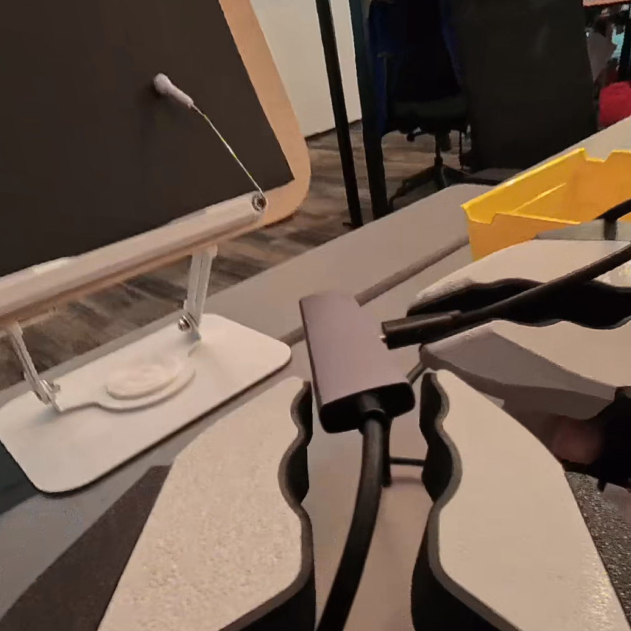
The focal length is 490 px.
(1) From the camera's point of view, which is nearer: the spot at pixel (384,402) or the spot at pixel (339,188)?
Solution: spot at pixel (384,402)
(2) Tell me the distance from the viewpoint to the spot at pixel (24,121). Report lengths in cm. Leave out the unit.
Solution: 32.0
(3) Which is nearer in depth, the spot at pixel (587,582) or the spot at pixel (603,174)?
Solution: spot at pixel (587,582)
(4) Which object has the greater depth, the spot at pixel (613,264) or the spot at pixel (245,37)?
Solution: spot at pixel (245,37)
(5) Please give distance of the spot at pixel (587,582) from the spot at pixel (384,402). Report lengths in cm. Leave out the unit.
Solution: 6.3
(6) What's the spatial distance between the spot at pixel (24,121) and the spot at pixel (339,188) (cm)? Leave out the unit.
Solution: 370.1
